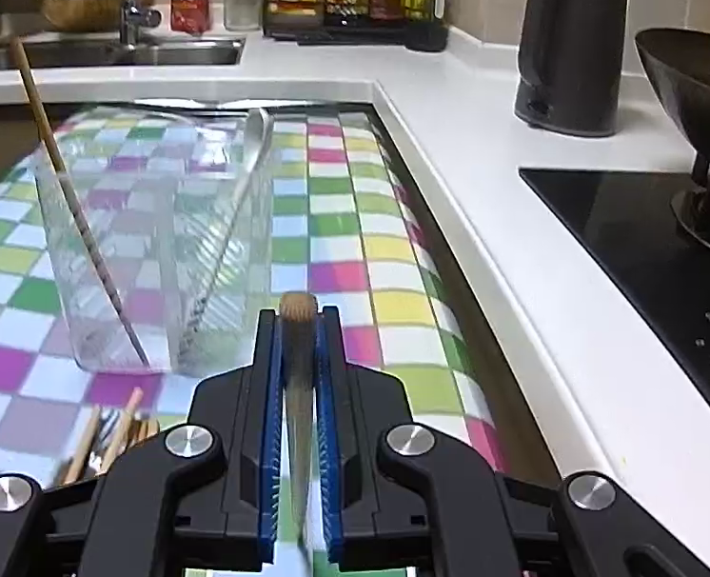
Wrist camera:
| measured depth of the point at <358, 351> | 42.7 cm |
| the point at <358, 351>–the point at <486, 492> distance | 35.5 cm |
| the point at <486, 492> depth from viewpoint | 7.3 cm |
